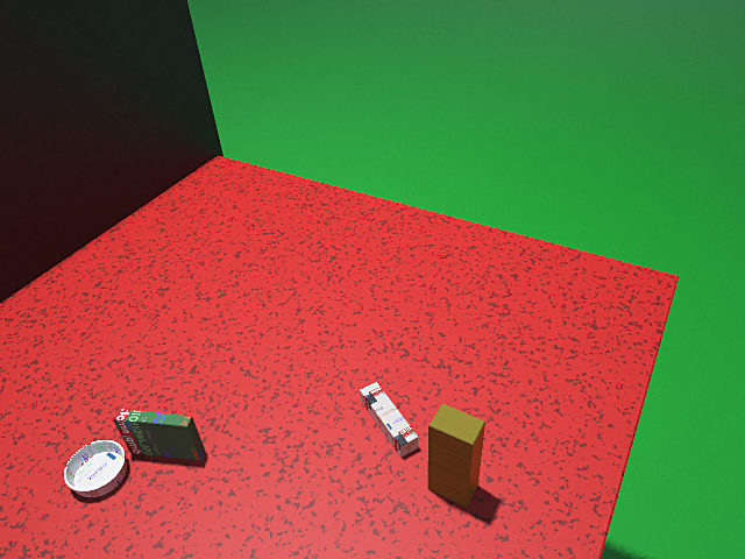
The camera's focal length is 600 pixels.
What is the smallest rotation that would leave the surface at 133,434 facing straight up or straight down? Around 90 degrees.
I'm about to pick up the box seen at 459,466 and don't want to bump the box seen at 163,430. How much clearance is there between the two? Around 209 mm.
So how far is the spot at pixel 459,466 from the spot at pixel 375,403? Around 121 mm.
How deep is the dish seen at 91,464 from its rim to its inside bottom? Around 13 mm.
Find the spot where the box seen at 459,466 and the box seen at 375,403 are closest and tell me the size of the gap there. Around 27 mm.
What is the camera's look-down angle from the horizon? Around 40 degrees.
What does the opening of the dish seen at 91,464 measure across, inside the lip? Around 49 mm.
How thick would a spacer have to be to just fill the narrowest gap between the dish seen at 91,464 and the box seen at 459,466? Around 271 mm.
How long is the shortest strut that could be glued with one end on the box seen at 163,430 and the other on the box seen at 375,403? Around 154 mm.
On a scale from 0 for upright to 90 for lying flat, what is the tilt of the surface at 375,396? Around 89 degrees.
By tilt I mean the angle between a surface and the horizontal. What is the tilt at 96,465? Around 0 degrees.
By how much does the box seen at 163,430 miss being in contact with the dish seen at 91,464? Around 4 mm.
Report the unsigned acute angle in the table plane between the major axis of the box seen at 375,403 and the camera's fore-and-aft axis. Around 27 degrees.
